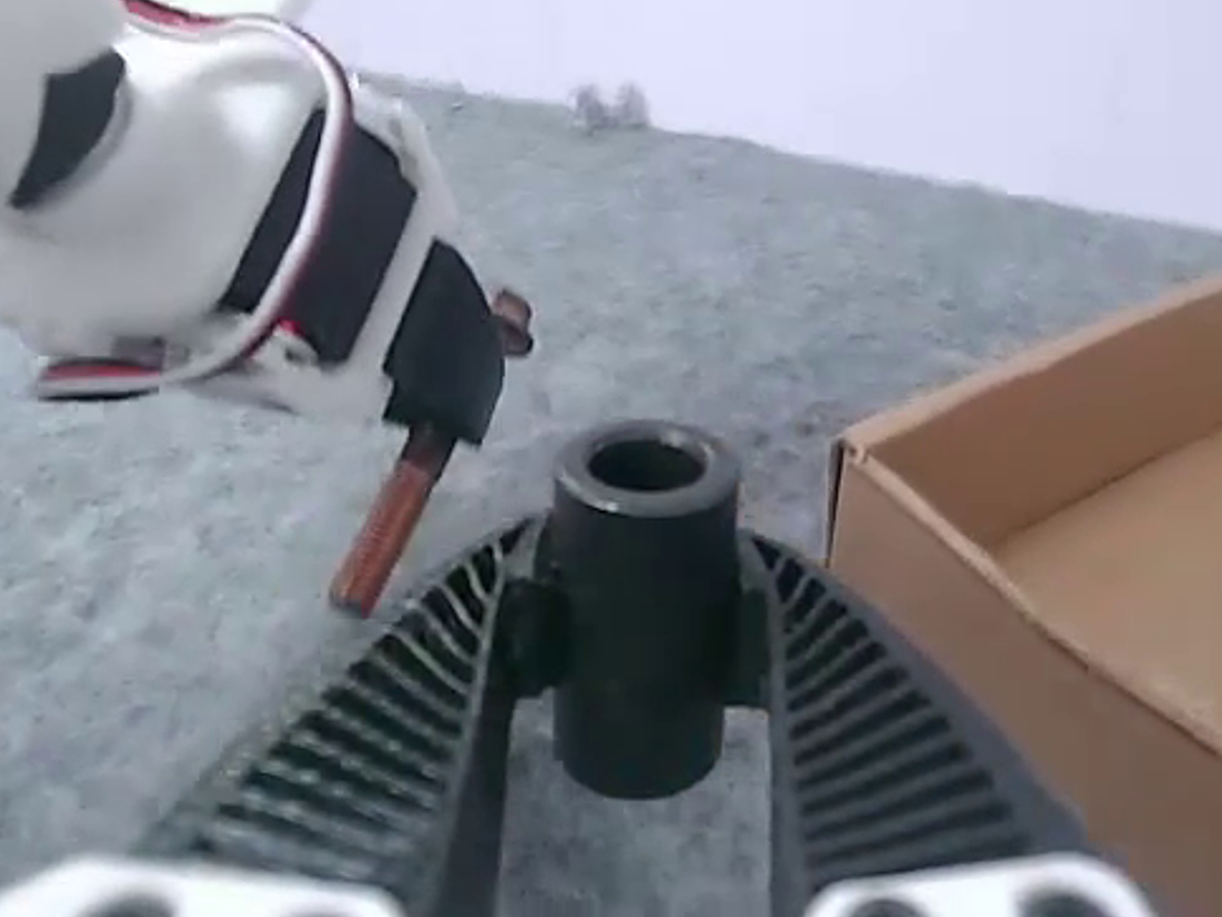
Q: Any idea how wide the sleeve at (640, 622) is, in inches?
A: My estimate is 0.7 in.
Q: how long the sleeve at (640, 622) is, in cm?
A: Approximately 3.8 cm.
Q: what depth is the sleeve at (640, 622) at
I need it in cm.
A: Around 10.8 cm.
